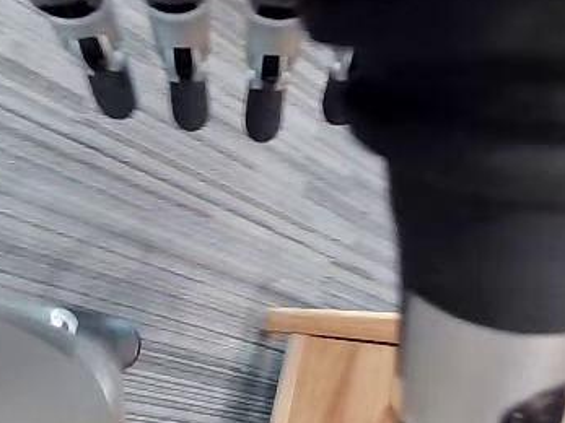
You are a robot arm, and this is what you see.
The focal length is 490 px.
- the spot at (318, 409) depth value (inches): 26.8
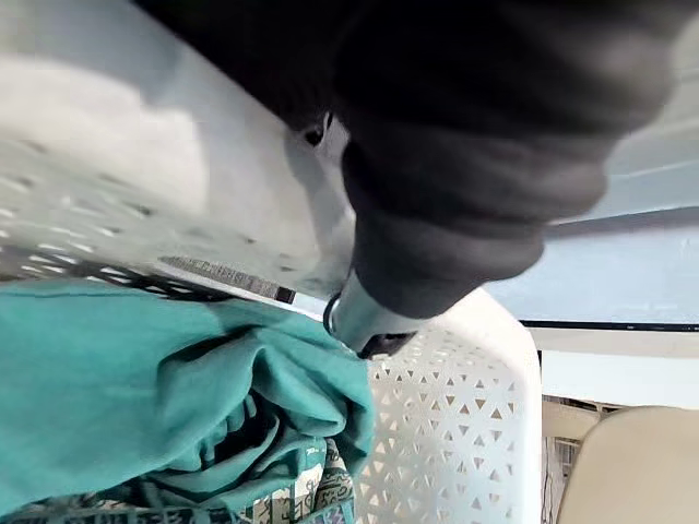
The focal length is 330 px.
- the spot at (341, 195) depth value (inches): 3.0
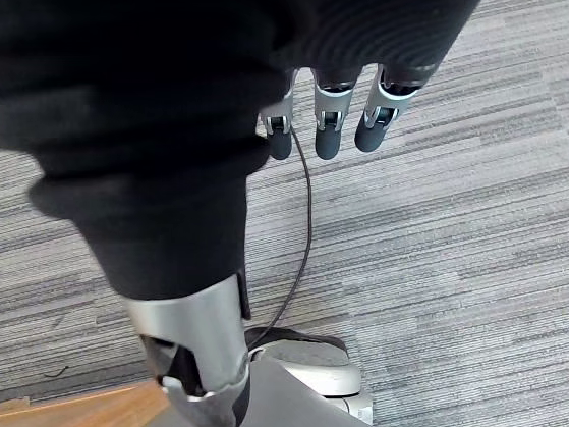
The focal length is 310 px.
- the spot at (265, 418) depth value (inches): 4.9
